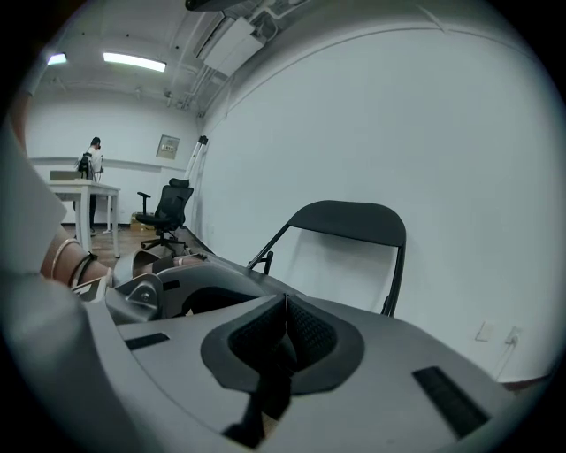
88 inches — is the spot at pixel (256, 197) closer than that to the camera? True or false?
true
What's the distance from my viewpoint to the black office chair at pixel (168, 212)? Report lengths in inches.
64.3 inches
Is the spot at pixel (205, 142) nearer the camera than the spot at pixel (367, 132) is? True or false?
false
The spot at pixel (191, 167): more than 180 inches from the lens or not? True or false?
false
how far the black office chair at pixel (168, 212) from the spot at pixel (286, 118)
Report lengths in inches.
80.6 inches
